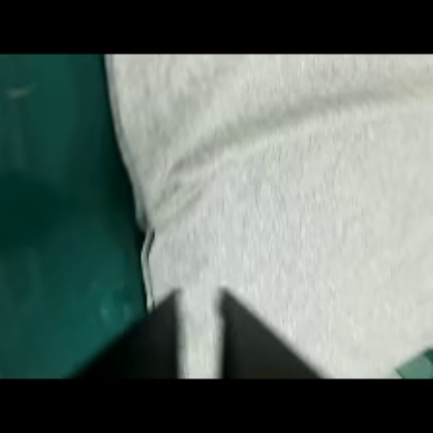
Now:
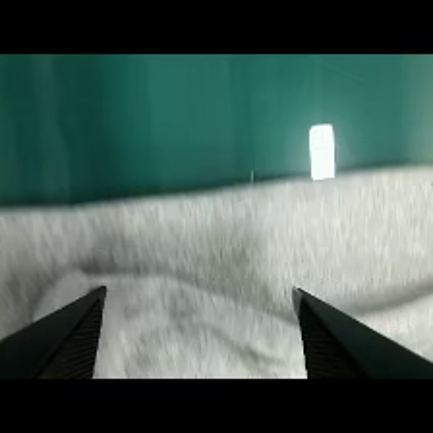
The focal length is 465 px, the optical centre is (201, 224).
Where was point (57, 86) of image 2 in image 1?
out of view
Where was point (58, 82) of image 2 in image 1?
out of view
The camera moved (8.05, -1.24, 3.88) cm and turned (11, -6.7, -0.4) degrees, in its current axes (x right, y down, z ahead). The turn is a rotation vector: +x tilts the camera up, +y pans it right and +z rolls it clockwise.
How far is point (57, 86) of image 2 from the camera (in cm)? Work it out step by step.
Match in image 1: out of view, so can't triangulate
Depth: about 19.9 cm
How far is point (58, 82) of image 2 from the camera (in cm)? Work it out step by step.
Match in image 1: out of view, so can't triangulate
Depth: about 20.0 cm
